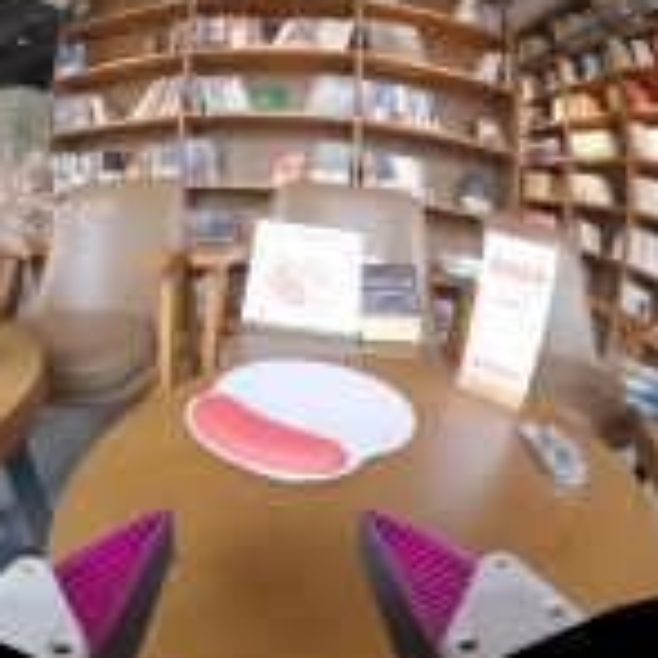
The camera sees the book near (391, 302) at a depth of 102.5 centimeters.
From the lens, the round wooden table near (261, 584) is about 20.6 centimeters away.
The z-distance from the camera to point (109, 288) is 103.1 centimeters.
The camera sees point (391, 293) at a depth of 103.4 centimeters.
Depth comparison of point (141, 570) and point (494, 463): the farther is point (494, 463).
